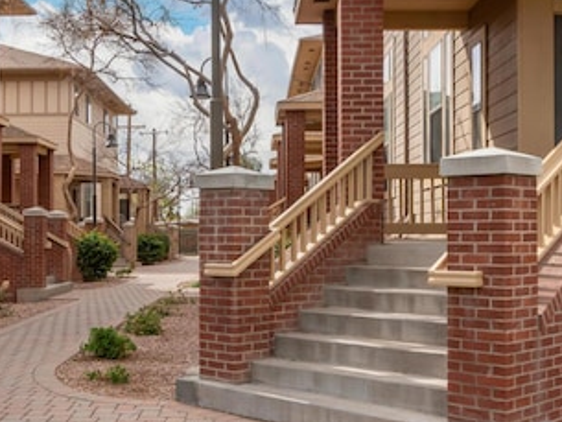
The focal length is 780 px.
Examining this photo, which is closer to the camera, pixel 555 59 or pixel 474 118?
pixel 555 59

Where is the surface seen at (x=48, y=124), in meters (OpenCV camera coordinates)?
(-9.39, -3.50, 31.09)

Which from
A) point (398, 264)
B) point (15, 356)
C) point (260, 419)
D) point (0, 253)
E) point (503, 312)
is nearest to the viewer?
point (503, 312)

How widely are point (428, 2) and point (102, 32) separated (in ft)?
29.3

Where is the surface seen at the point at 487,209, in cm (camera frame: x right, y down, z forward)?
(131, -1, 511)

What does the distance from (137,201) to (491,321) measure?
125ft

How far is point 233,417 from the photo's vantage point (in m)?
6.41

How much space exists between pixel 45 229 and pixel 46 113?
636 inches

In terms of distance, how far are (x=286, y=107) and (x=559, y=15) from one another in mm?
9679

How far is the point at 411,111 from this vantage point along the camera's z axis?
15.4 metres

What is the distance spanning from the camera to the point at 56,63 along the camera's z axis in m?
30.6

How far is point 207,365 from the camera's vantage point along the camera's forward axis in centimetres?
685

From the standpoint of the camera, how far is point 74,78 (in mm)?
30411

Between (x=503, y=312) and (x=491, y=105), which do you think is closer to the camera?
(x=503, y=312)

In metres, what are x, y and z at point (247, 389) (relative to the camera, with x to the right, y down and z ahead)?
(-0.28, 1.48, 6.49)

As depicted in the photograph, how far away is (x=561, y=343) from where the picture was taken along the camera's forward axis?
5.52m

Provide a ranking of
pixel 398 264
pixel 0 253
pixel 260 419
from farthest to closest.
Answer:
pixel 0 253
pixel 398 264
pixel 260 419

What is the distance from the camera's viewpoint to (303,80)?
2860cm

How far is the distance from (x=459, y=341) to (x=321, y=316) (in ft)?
6.75

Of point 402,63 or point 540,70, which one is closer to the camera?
point 540,70

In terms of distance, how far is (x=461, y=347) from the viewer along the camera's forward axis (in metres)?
5.27

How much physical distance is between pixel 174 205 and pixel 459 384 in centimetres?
4662

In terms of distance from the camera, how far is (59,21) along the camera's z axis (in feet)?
59.7
